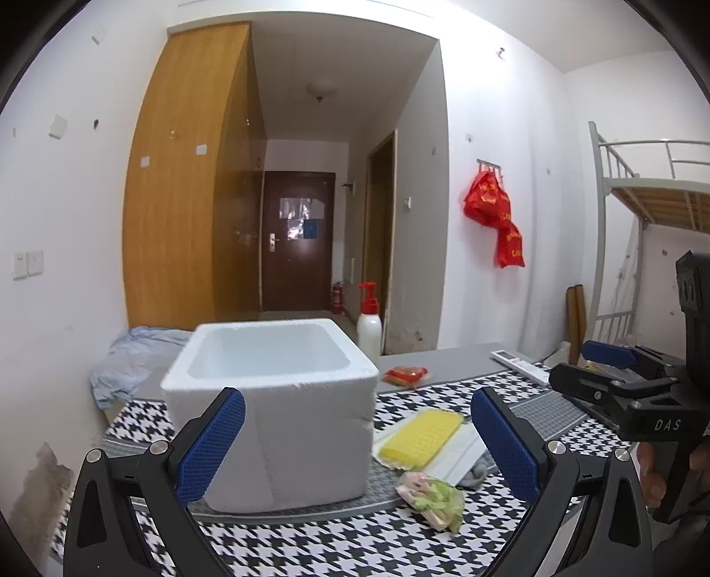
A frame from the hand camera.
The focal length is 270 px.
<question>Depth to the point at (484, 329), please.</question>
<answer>about 166.6 cm</answer>
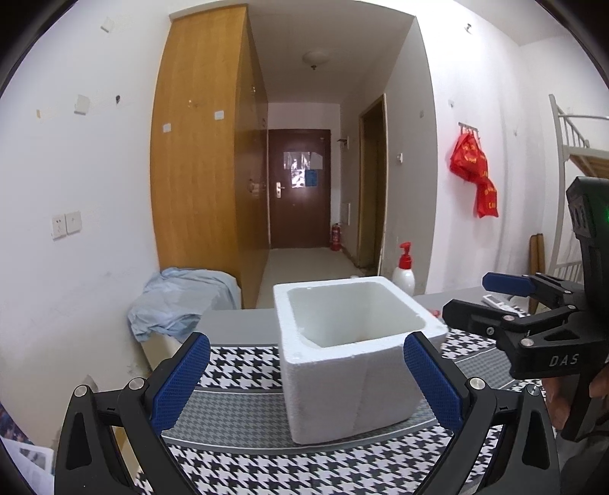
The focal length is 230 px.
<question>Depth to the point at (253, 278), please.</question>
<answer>about 201.7 cm</answer>
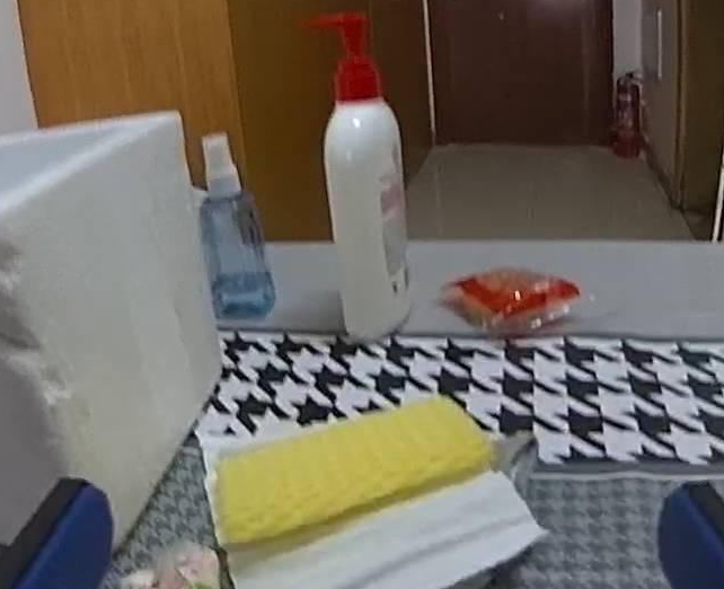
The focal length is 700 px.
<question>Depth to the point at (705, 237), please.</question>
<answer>about 241.7 cm</answer>
